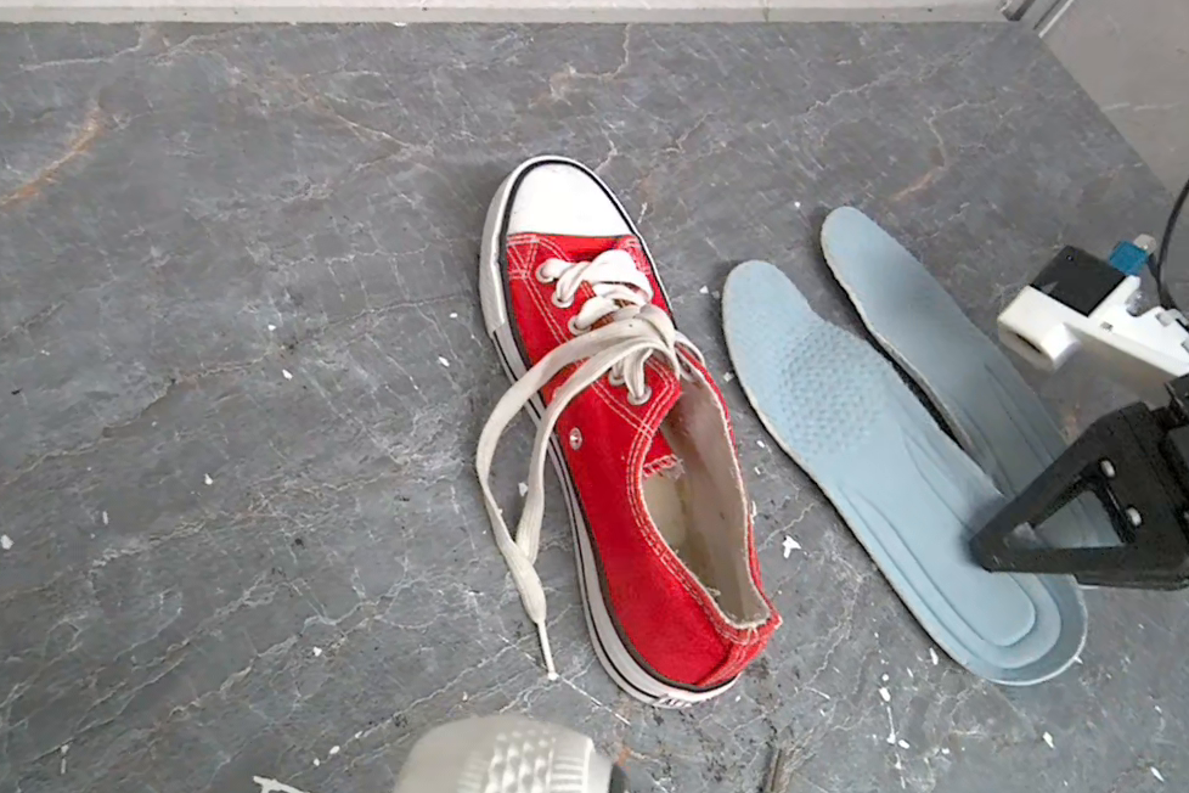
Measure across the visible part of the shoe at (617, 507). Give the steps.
True size ≈ 24.0 cm
Edge pixels: (531, 160), (667, 704)
Size in the image = √((667 − 531)² + (704 − 160)²) = 561 px
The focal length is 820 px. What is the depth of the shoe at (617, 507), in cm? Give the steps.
Depth = focal length × true size / size in the image = 820 × 24.0 / 561 = 35.1 cm
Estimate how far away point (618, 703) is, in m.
0.33
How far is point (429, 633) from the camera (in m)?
0.32
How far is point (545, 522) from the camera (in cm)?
36.0
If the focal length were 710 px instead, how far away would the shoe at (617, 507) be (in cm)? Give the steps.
Depth = focal length × true size / size in the image = 710 × 24.0 / 561 = 30.4 cm
